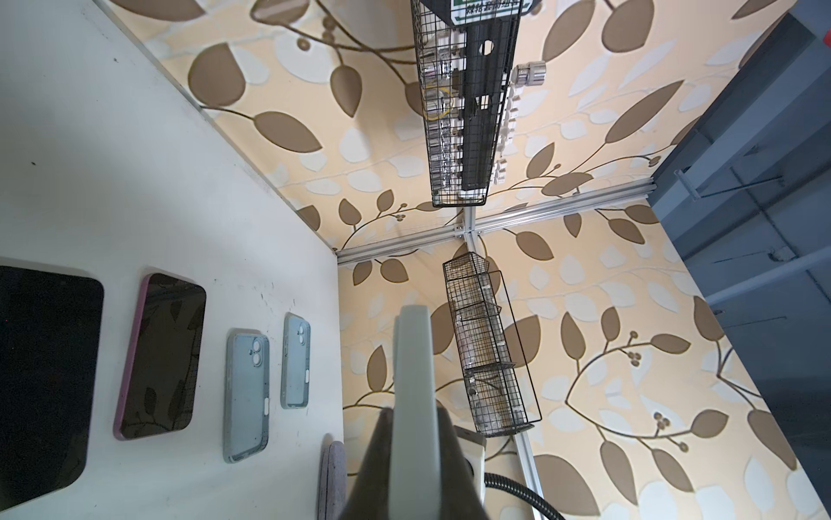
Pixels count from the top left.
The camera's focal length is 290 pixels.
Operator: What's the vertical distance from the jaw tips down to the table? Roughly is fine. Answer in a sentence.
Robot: The drop is 286 mm.
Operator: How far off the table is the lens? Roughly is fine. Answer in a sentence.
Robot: The camera is at 306 mm.
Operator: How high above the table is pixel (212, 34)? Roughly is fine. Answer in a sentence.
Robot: Its height is 71 mm.
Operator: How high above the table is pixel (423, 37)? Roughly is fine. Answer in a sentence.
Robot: It's 330 mm up.
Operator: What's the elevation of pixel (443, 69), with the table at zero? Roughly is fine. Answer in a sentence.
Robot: It's 345 mm up.
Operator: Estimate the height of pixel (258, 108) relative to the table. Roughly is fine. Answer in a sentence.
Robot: Its height is 60 mm.
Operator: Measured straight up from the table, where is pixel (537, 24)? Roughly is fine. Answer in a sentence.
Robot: It's 510 mm up.
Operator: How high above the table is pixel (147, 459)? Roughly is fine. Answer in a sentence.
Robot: It's 0 mm up.
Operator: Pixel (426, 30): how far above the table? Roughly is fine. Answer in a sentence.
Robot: It's 334 mm up.
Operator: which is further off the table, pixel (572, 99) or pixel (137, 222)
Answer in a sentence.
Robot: It's pixel (572, 99).
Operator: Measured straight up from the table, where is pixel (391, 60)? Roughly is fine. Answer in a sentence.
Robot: Its height is 289 mm.
